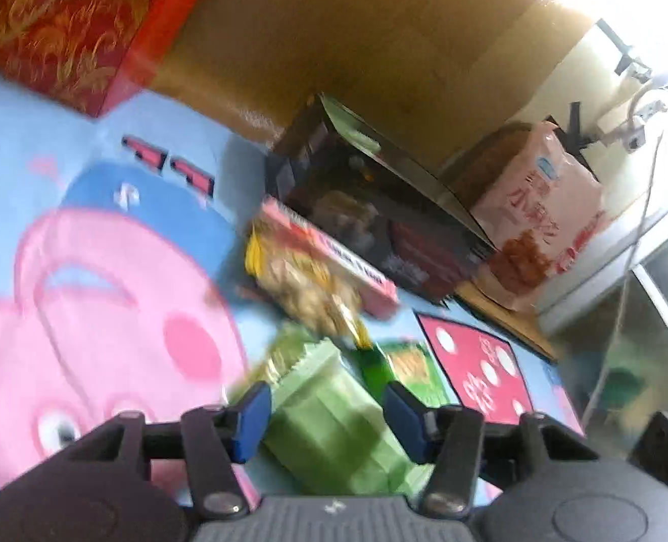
Input: quick check: the green packet located at column 335, row 425 or pixel column 316, row 267 closer to cam?
Options: pixel column 316, row 267 | the green packet located at column 335, row 425
Output: the green packet located at column 335, row 425
Input: quick check: pixel column 568, row 446 or pixel column 563, row 133 closer to cam?
Options: pixel column 568, row 446 | pixel column 563, row 133
Output: pixel column 568, row 446
Input: quick check: pixel column 495, row 126 or pixel column 493, row 279 closer to cam?
Options: pixel column 493, row 279 | pixel column 495, row 126
Output: pixel column 495, row 126
Input: quick check: pixel column 606, row 389 or pixel column 293, row 128 closer to cam?
Options: pixel column 606, row 389 | pixel column 293, row 128
Output: pixel column 293, row 128
Input: What's the as-the-crow-flies distance from pixel column 316, row 267 to the green packet located at column 335, row 425?
Options: 193 mm | 110 mm
Output: 110 mm
